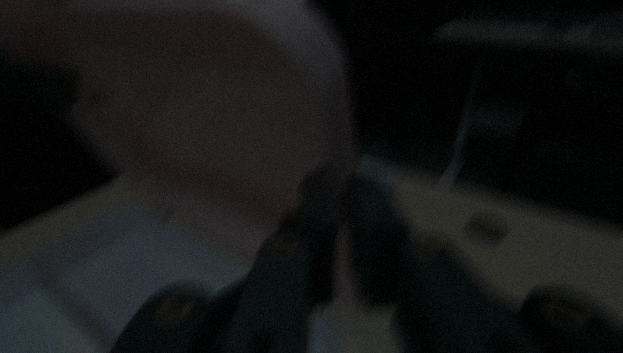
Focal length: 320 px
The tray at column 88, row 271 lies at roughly 9.3 inches from the camera.
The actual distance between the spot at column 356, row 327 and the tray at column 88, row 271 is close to 9.2 inches.
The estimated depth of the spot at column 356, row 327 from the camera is 12.2 inches.
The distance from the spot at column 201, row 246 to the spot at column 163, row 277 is 1.6 inches.
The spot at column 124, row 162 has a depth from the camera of 9.2 inches.
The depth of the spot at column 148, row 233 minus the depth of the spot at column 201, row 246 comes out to 1.4 inches.
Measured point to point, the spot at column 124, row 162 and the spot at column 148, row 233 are 2.5 inches apart.
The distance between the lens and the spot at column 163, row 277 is 9.2 inches.
